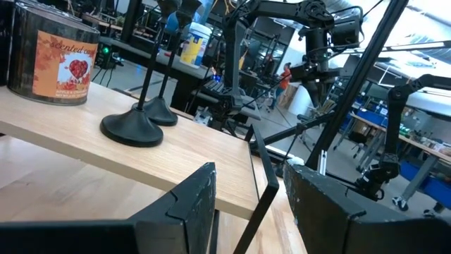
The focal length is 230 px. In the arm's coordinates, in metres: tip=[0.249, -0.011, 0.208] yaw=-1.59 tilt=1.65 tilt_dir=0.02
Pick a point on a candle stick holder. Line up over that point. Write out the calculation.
Candle stick holder: at (127, 128)
Where the gripper would land: below the picture
Gap right in the picture ~ -0.105 m
Gap up in the picture ~ 0.137 m
Picture right, in the arm's axes = (cos(yaw), sin(yaw)) = (cos(-1.59), sin(-1.59)) = (-0.019, -1.000)
Picture up, in the arm's axes = (-sin(yaw), cos(yaw)) = (1.000, -0.019)
Move = gap right * picture right + gap up * picture up = -0.105 * (-0.019, -1.000) + 0.137 * (1.000, -0.019) = (0.139, 0.102) m
Goal = tip + move = (0.249, -0.011) + (0.139, 0.102) = (0.388, 0.091) m
Distance to move = sqrt(0.139**2 + 0.102**2) = 0.172 m
Already lined up (within 0.02 m)? 0.172 >= 0.02, so no
